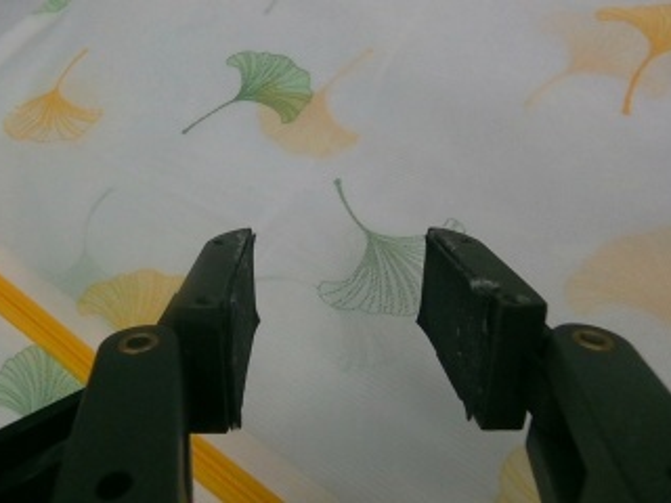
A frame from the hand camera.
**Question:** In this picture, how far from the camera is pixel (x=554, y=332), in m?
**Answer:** 0.075

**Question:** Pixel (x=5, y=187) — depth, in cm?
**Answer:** 20.7

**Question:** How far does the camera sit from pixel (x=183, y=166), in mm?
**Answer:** 194

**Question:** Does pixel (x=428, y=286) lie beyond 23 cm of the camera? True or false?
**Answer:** false

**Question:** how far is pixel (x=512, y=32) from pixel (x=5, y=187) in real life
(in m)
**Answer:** 0.240

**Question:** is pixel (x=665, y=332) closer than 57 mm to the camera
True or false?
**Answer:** false

